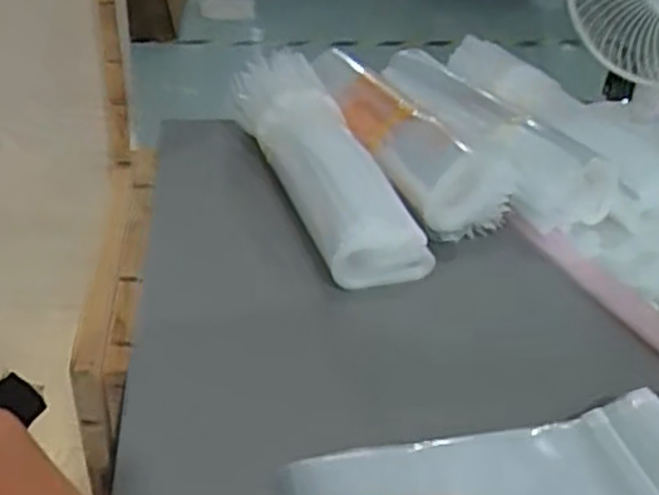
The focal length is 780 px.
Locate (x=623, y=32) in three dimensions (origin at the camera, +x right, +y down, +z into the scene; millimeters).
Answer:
(279, -204, 733)

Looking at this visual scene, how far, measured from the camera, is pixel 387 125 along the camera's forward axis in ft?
2.294

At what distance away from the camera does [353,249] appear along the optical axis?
1.838ft

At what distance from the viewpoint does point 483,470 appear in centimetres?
42.9

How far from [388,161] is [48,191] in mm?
325

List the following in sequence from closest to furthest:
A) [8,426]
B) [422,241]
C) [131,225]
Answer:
[8,426] < [422,241] < [131,225]

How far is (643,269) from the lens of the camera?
2.015 ft

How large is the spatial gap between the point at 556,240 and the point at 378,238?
168mm

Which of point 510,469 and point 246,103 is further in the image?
point 246,103

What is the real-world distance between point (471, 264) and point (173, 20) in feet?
7.398

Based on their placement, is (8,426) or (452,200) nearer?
(8,426)

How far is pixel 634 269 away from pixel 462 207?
14.4cm

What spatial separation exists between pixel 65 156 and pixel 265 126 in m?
0.181

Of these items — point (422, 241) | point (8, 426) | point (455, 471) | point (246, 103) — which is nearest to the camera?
point (8, 426)

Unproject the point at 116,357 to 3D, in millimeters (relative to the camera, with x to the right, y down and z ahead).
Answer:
(-140, 72, 520)

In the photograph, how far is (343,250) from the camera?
55.9 cm

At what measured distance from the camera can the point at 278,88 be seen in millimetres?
747

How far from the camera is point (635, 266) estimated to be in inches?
24.16

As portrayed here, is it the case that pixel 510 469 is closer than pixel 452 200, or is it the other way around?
pixel 510 469

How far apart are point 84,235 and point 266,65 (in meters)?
0.245

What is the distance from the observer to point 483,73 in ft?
2.618

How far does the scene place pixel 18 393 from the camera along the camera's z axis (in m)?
0.333

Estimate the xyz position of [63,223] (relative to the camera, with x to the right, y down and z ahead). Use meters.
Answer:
(-0.260, -0.024, 0.775)
